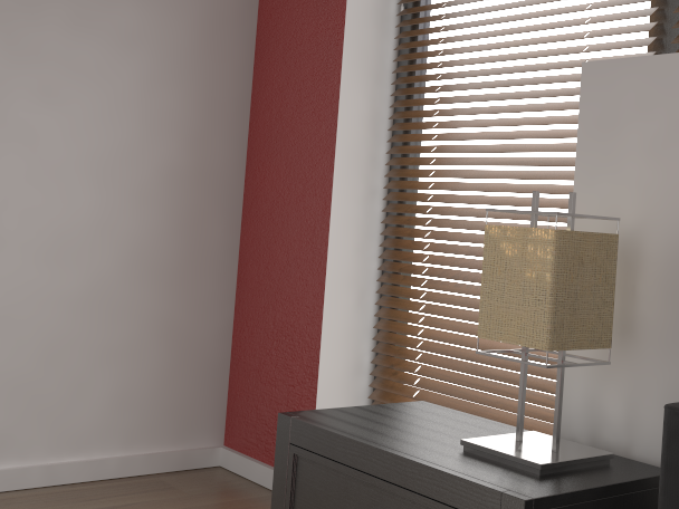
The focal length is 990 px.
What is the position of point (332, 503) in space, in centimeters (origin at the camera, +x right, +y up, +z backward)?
(-1, -48, -195)

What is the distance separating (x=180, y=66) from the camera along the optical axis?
3137 mm

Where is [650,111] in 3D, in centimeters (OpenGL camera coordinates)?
(61, 28, -189)

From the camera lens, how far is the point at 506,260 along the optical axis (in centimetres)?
178

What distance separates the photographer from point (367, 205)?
2987mm

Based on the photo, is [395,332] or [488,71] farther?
[395,332]

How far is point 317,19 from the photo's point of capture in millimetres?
3002

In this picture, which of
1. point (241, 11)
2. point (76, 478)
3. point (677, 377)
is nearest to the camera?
point (677, 377)

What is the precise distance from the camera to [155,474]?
10.4 feet

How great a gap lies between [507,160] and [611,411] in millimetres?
855

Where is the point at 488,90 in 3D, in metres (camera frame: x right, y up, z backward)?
(0.42, 0.46, -2.73)

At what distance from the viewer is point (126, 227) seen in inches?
121

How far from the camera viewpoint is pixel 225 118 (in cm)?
325

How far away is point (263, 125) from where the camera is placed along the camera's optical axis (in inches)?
127

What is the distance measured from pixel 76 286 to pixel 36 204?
0.89 ft

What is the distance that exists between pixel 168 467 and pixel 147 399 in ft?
0.75

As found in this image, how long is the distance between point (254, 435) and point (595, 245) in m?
1.72

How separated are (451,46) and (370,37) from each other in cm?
26

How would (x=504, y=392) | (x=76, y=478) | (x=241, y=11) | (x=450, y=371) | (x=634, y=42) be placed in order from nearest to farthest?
(x=634, y=42) → (x=504, y=392) → (x=450, y=371) → (x=76, y=478) → (x=241, y=11)

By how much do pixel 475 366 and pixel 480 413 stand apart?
125 mm

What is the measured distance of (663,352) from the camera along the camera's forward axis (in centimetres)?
185

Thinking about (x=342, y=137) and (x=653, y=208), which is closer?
(x=653, y=208)

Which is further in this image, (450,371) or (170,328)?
(170,328)
